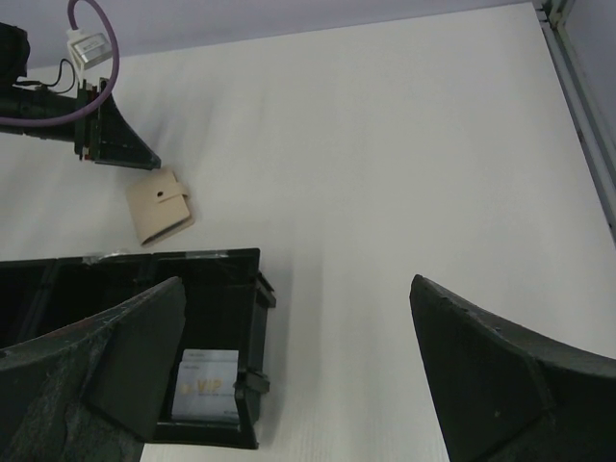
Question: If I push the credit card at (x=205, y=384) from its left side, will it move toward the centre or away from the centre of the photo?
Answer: toward the centre

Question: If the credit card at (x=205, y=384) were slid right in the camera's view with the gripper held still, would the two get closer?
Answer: yes

